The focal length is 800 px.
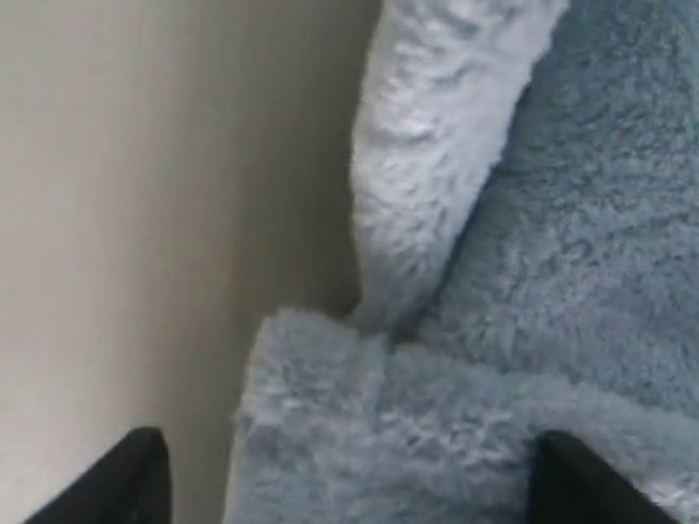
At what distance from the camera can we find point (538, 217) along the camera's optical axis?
0.12m

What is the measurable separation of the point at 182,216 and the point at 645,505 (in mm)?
81

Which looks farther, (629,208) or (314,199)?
(314,199)

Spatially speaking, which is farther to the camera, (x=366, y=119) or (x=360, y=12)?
(x=360, y=12)

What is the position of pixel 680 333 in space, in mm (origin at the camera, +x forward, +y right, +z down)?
(124, 51, 11)

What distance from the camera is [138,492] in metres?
0.10

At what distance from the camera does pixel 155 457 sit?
10.6cm

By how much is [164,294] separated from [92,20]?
0.04 meters

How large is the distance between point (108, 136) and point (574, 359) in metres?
0.08

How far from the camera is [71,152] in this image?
0.387ft

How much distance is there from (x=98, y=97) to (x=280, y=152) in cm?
3.2

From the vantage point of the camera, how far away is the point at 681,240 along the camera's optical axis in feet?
0.40

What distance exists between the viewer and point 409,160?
105 millimetres

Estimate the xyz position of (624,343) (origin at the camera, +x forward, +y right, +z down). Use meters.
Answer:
(0.123, 0.042, 0.013)

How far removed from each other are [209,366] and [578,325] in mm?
65

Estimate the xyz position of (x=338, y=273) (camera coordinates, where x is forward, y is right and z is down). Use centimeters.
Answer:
(15.2, -0.2, 0.2)

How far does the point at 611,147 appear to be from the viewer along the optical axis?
0.393 ft

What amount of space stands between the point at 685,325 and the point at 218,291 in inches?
3.01

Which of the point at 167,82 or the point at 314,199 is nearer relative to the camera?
the point at 167,82

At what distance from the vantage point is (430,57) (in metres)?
0.10

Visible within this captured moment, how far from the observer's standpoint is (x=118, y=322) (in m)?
0.13
